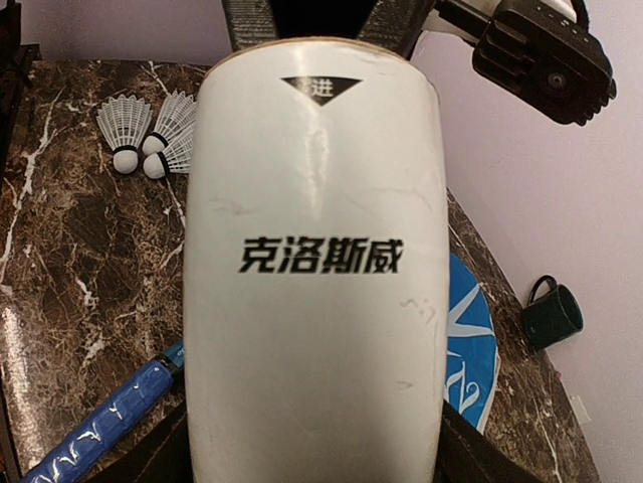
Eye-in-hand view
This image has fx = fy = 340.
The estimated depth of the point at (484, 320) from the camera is 41.1 cm.
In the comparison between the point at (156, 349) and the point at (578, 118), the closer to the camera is the point at (578, 118).
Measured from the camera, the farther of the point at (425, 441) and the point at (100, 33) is the point at (100, 33).
